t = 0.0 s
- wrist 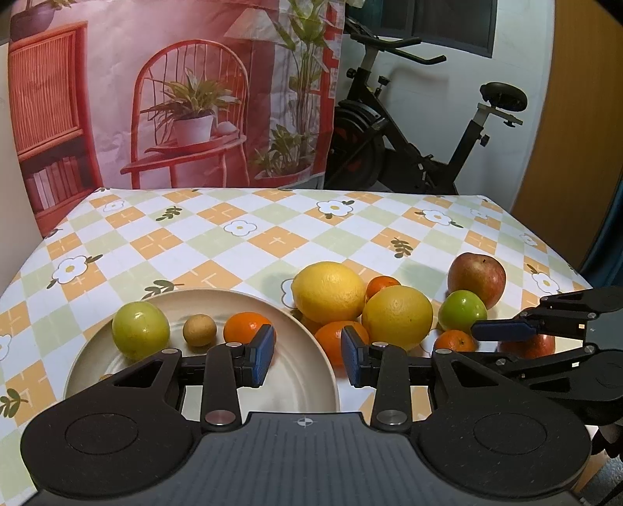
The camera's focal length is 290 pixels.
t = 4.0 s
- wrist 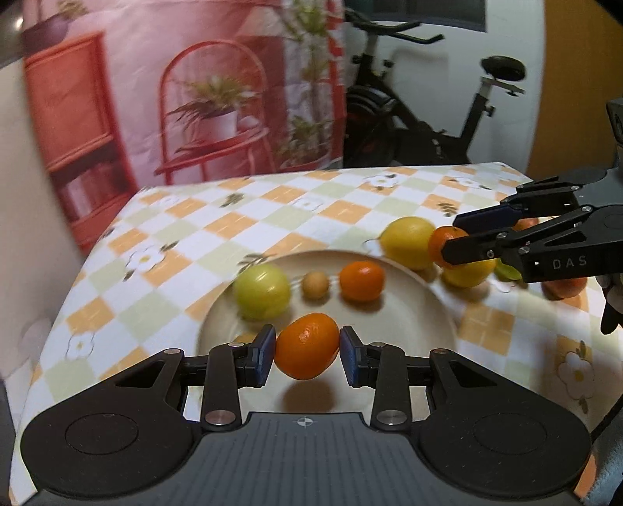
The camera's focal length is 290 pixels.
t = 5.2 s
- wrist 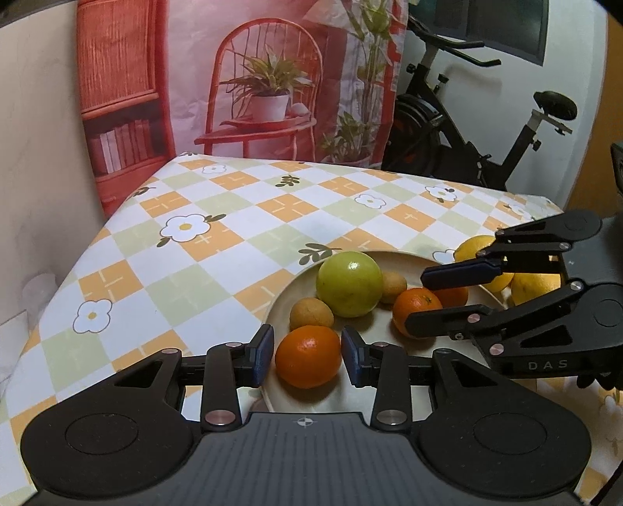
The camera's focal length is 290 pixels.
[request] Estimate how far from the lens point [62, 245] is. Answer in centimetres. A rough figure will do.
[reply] 75
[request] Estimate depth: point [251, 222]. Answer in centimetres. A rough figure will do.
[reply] 32
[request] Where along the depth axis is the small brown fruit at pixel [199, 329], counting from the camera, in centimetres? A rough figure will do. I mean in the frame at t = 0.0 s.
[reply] 21
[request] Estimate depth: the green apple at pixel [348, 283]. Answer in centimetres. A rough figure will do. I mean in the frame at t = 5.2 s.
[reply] 19
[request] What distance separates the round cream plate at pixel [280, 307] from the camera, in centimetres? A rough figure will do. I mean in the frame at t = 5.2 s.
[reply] 20
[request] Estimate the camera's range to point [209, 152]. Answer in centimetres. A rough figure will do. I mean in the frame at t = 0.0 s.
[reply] 87
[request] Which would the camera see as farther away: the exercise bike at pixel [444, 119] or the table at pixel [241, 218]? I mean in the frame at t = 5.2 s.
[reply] exercise bike
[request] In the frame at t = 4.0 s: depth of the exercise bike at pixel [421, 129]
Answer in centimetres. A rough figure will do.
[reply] 110
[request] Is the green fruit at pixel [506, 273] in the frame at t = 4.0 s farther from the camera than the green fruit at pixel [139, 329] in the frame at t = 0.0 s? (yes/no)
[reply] yes
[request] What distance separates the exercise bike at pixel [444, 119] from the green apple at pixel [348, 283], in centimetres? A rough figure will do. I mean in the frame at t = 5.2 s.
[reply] 135
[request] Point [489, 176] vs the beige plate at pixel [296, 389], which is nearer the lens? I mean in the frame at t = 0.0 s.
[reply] beige plate at pixel [296, 389]
